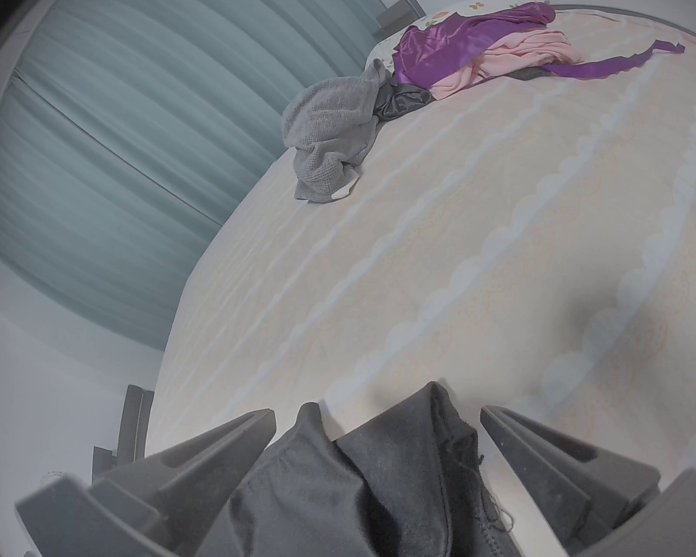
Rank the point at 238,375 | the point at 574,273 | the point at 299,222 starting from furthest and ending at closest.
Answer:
the point at 299,222 → the point at 238,375 → the point at 574,273

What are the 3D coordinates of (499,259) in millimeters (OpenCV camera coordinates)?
(88, -13, 115)

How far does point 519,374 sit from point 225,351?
360 millimetres

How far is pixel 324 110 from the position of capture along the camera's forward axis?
0.965 feet

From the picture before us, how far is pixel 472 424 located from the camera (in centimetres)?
8.3

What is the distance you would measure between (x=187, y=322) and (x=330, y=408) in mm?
718

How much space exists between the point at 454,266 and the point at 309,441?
14.8cm

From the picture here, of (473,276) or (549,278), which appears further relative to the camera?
(473,276)

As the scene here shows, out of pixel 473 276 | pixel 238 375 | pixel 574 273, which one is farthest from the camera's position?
pixel 238 375

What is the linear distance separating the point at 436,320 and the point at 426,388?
1.60 inches

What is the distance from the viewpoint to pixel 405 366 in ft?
0.40

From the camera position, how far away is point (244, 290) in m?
0.37

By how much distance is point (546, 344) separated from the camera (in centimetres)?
7.8

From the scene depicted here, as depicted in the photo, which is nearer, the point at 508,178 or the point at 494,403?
the point at 494,403

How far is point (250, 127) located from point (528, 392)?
57.62 inches

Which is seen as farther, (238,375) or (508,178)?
(238,375)

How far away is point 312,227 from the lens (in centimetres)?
29.9

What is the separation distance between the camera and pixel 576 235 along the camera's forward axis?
8.7 cm

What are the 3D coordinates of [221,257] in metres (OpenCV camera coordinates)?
(-0.406, -0.071, 0.679)

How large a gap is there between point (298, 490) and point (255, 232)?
489mm

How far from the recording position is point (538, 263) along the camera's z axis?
0.10 meters

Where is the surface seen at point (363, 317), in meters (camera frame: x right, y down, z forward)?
(0.012, 0.028, 0.163)

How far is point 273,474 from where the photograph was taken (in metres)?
0.13
